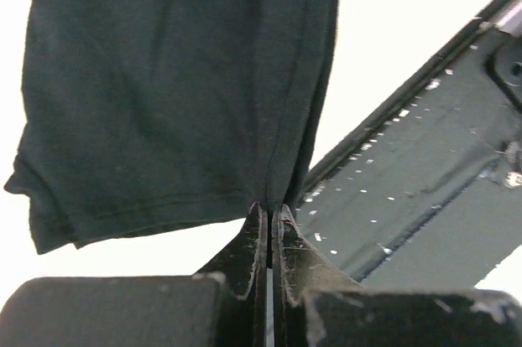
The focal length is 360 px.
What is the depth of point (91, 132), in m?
0.21
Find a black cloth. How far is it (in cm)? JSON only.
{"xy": [177, 64], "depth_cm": 20.6}
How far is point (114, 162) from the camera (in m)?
0.21
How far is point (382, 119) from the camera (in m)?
0.22
